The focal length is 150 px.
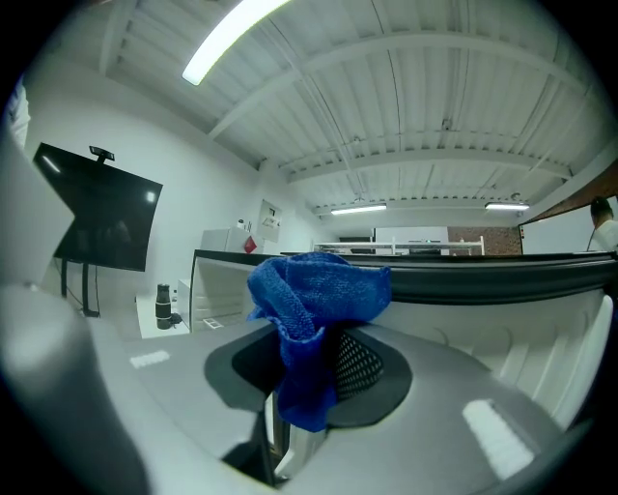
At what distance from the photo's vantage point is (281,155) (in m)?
2.17

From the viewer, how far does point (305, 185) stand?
9.833ft

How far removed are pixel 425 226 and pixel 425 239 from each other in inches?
11.82

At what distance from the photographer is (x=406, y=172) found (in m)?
2.09

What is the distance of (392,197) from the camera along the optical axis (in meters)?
2.97

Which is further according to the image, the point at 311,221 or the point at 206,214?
the point at 311,221

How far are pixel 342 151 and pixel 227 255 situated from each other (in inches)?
76.46

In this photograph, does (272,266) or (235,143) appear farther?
(235,143)

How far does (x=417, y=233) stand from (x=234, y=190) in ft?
12.72

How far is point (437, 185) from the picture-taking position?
2.14 meters

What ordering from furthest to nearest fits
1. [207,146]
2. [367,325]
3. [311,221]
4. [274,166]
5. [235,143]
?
[311,221] > [274,166] > [235,143] > [207,146] > [367,325]

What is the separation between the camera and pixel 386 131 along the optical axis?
144.5cm

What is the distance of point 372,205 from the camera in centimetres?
273.3

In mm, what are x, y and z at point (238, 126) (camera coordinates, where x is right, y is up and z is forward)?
(-993, 1612, 1546)

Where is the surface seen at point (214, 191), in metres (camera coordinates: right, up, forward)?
(-1.288, 0.697, 1.672)

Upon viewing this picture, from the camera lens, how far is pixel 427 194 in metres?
2.54

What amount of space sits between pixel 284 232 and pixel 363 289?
2673 mm
